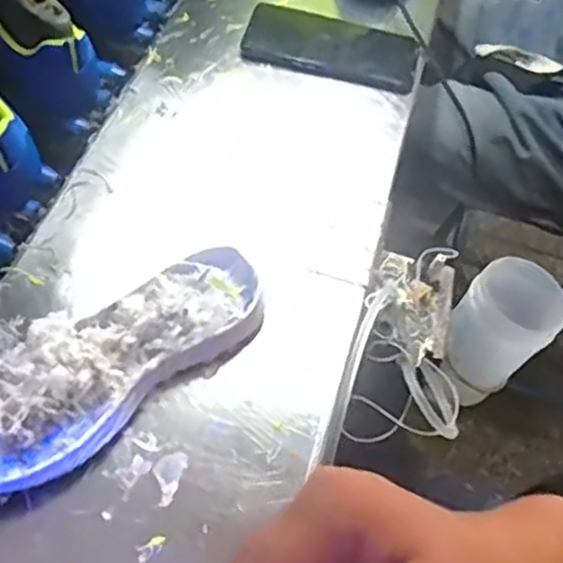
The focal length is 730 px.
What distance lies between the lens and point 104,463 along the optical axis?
0.44 m

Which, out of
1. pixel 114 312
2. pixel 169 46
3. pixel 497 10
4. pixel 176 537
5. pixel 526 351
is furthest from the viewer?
pixel 497 10

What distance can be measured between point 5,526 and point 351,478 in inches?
9.04

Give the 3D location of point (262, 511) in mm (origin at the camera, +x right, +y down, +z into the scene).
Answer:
(-11, 132, 431)

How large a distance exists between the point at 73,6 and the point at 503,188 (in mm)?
502

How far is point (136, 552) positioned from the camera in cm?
41.6

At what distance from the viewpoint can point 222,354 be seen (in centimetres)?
48.3

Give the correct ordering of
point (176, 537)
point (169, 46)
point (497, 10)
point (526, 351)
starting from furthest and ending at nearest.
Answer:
point (497, 10)
point (169, 46)
point (526, 351)
point (176, 537)

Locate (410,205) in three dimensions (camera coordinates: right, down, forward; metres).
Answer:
(0.248, -0.146, 1.397)

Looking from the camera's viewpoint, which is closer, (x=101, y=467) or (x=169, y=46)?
(x=101, y=467)

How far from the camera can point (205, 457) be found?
447 millimetres

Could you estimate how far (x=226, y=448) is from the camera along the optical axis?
453 mm

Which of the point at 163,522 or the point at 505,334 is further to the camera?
the point at 505,334

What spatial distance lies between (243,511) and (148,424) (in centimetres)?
7.9

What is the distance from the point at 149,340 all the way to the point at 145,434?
57mm

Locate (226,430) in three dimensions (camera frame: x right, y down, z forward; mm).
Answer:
(-34, 91, 461)

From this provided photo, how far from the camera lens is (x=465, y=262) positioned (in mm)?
1459

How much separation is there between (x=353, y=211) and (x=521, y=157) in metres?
0.34

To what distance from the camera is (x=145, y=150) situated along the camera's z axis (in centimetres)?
58.9

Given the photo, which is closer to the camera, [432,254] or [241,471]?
[241,471]

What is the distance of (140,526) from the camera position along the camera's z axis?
16.69 inches

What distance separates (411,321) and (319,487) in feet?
0.98

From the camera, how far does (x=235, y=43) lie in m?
0.66
